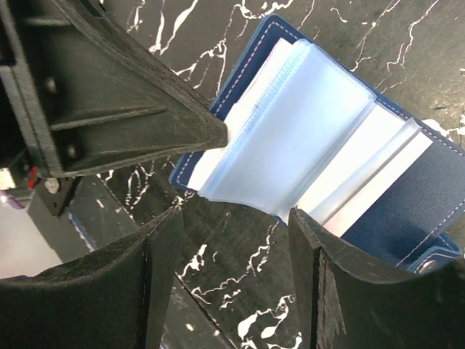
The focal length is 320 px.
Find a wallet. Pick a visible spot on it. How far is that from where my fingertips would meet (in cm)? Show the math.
Where the fingertips would meet: at (233, 215), depth ≈ 14.9 cm
Wallet: at (329, 153), depth ≈ 17.1 cm
Forward = object depth - fingertip depth = 17.1 - 14.9 = 2.2 cm
Right of the fingertips ≈ 5.1 cm
Down from the fingertips ≈ -3.1 cm
Distance = √(forward² + right² + down²) = √(2.2² + 5.1² + (-3.1)²) = 6.4 cm
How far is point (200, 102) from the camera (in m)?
0.155
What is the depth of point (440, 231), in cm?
16.6
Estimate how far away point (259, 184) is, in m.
0.179
